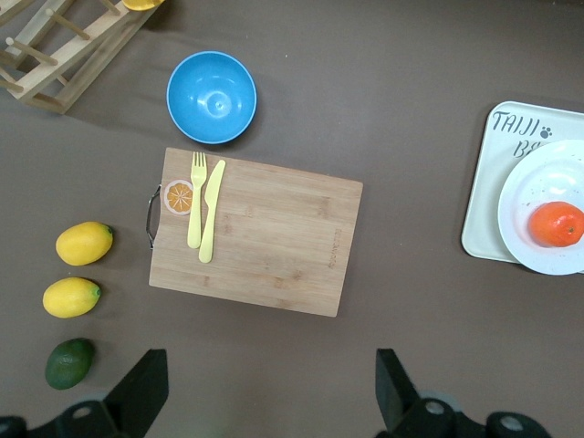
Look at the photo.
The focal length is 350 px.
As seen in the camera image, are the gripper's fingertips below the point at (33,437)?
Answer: No.
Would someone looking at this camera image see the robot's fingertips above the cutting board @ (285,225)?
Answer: No.
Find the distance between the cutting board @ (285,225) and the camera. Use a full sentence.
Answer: From the lens, the cutting board @ (285,225) is about 59.4 cm away.
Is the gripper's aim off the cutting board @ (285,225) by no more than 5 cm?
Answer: yes
